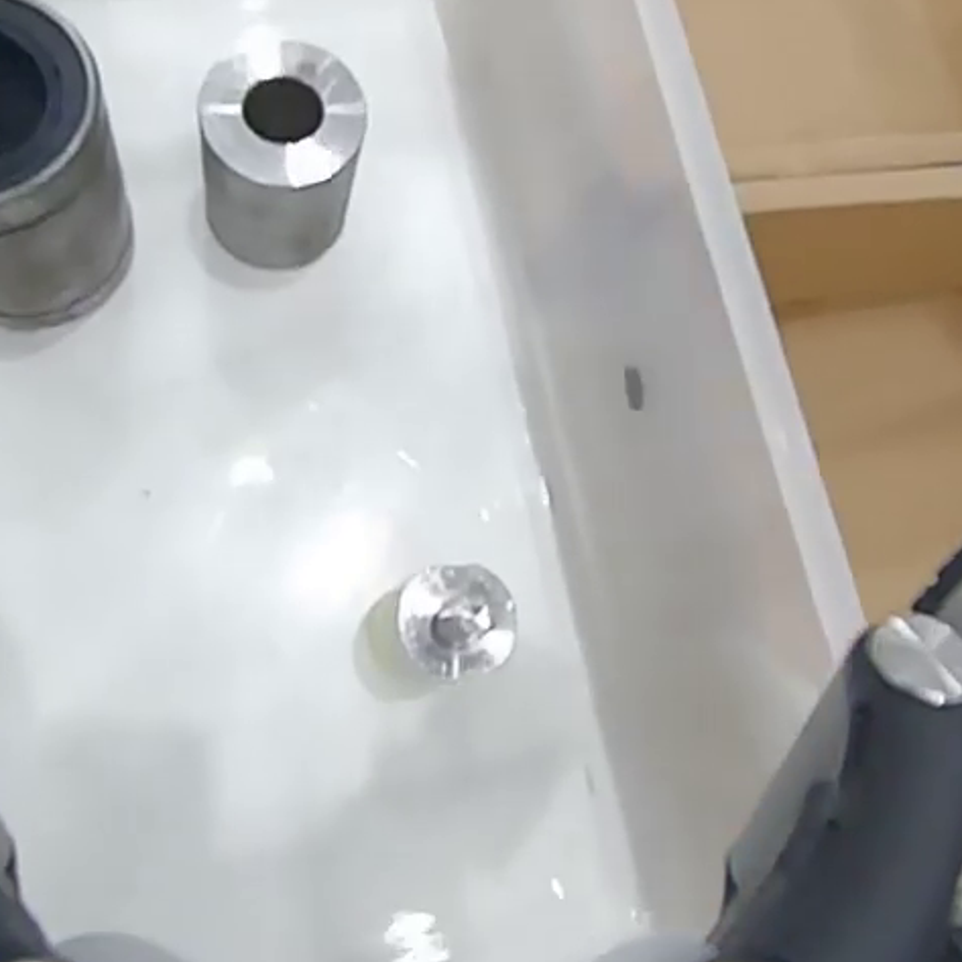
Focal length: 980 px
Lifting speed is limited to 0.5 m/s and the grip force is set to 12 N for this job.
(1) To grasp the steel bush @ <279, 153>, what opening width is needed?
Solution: About 1.4 inches, judging by the image.
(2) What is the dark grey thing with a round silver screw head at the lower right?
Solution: It looks like one of the gripper's fingers.
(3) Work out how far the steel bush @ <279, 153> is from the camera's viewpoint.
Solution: It's about 8.6 inches away.
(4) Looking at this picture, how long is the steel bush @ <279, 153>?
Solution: About 2.3 inches.
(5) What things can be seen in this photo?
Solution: There are three round metal parts in a white tray, tan surfaces beside it, and dark gripper fingers at the edges.
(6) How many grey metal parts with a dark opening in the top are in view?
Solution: There are two of them.
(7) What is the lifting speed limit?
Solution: 0.5 m/s
